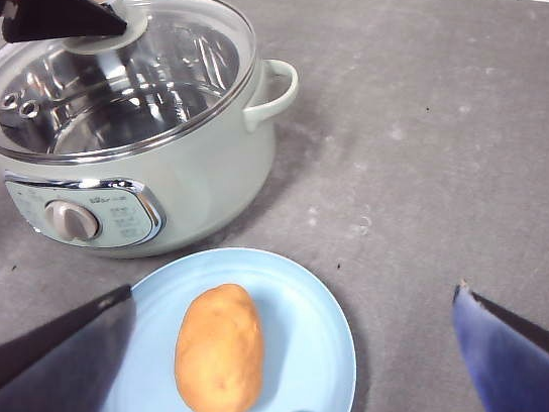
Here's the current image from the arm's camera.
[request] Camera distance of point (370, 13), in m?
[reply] It's about 0.666 meters away.
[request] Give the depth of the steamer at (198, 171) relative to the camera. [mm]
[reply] Somewhere near 355 millimeters.
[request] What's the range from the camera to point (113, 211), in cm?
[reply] It's about 34.5 centimeters away.
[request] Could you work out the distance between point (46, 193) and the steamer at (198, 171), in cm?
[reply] It comes to 10.8 centimeters.
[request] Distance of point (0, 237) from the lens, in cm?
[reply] Estimated at 46.3 centimeters.
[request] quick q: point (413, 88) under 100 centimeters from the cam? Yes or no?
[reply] yes
